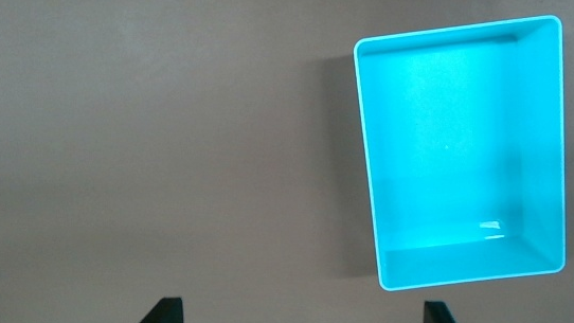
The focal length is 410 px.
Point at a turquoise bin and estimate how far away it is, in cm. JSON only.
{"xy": [462, 113], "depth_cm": 58.7}
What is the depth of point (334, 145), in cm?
60.2
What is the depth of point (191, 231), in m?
0.632
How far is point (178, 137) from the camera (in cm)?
60.4
